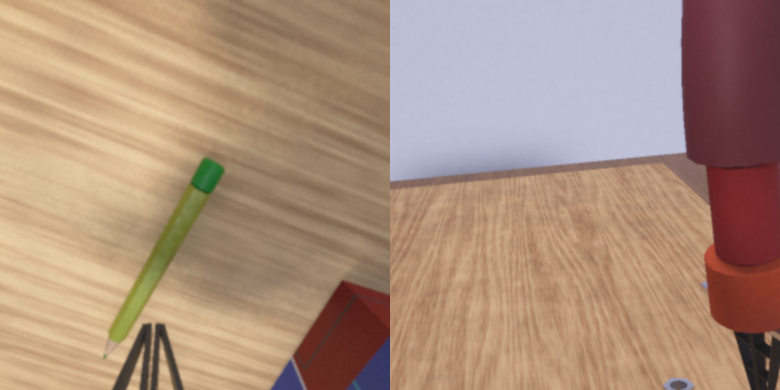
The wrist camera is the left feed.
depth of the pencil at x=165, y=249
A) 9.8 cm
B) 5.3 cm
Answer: A)
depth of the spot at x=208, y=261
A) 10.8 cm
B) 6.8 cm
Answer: A)
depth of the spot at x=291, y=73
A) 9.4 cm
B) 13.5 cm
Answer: A)
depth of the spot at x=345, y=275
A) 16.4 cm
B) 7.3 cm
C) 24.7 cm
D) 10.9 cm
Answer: D)
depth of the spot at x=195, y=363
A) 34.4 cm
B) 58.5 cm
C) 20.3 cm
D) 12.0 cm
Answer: D)
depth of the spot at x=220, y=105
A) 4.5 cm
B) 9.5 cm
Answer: B)
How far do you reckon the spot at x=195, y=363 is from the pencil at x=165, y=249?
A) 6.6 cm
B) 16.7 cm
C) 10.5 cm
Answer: A)
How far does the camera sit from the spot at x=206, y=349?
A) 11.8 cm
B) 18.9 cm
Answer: A)
